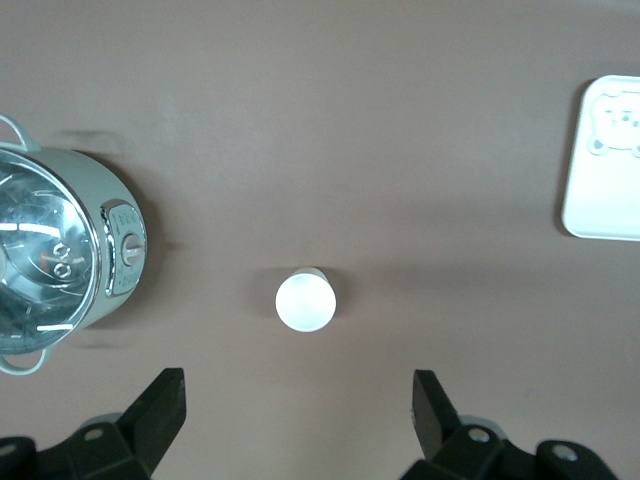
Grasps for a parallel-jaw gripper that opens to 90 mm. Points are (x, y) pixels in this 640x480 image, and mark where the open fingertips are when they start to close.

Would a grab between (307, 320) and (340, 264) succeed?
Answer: No

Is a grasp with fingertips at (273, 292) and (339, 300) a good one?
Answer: Yes

